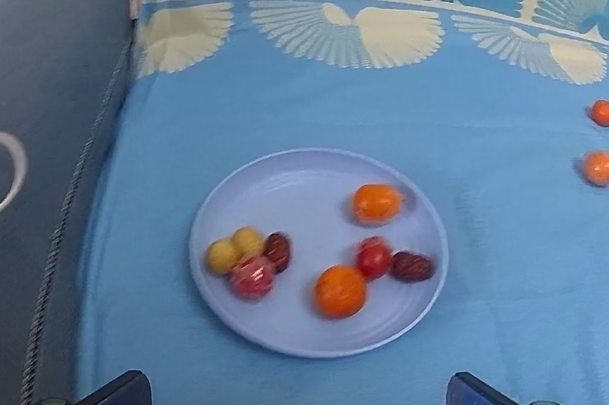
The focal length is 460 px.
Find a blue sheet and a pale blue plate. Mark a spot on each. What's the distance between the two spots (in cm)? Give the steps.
Blue sheet: pixel (576, 286), depth ≈ 35.4 cm
Pale blue plate: pixel (295, 193), depth ≈ 39.5 cm
Difference in the image plane ≈ 26.5 cm
Depth difference = 39.5 - 35.4 = 4.1 cm
Total distance = √(difference in the image plane² + depth difference²) = √(26.5² + 4.1²) = 26.8 cm
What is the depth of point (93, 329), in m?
0.31
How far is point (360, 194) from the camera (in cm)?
37.2
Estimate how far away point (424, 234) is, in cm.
36.6
